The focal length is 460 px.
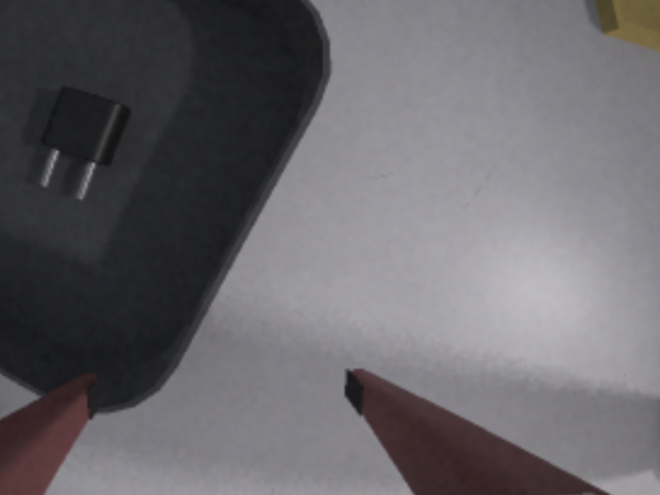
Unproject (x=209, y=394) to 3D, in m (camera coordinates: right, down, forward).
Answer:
(-0.059, 0.073, 0.214)

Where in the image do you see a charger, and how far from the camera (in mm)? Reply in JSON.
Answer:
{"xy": [83, 132], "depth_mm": 169}

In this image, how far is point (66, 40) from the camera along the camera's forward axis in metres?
0.18

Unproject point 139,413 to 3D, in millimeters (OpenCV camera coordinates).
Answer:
(-95, 84, 208)

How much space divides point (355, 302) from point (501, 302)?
0.275 feet

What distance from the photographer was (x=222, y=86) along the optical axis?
0.650ft

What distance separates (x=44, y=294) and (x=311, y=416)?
0.15m

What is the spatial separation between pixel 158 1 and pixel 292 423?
0.723 feet

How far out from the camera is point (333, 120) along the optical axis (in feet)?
0.70

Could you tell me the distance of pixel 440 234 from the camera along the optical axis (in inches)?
9.05

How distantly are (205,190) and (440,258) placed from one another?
12.0 cm

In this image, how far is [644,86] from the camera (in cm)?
25.2

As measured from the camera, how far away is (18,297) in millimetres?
186

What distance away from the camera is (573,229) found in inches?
9.75

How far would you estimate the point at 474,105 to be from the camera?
8.94 inches
